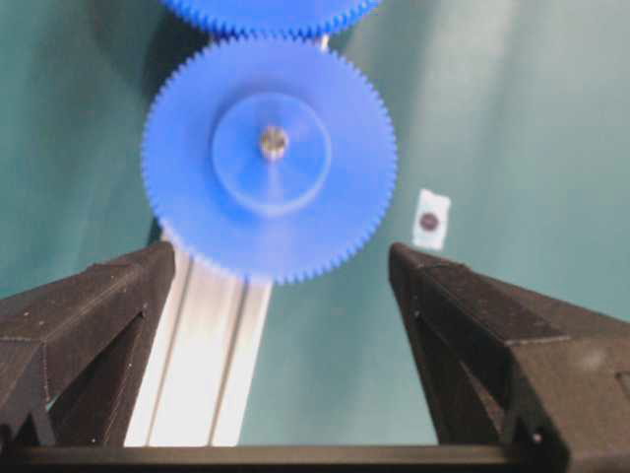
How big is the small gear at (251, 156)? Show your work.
Actual span ≈ 12.0 cm
Edges: (144, 141), (395, 177)
Apparent span = sqrt((395 - 144)^2 + (177 - 141)^2) = 254 px
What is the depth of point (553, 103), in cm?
37.8
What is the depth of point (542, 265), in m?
0.363
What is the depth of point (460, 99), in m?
0.372
